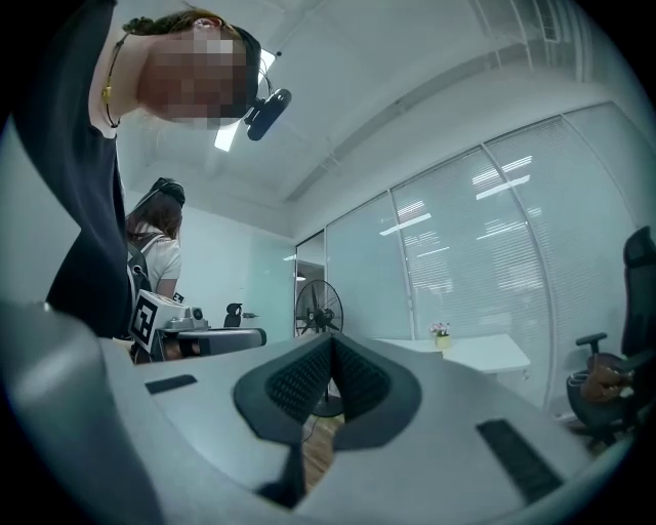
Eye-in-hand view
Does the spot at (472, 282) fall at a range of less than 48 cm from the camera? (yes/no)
No
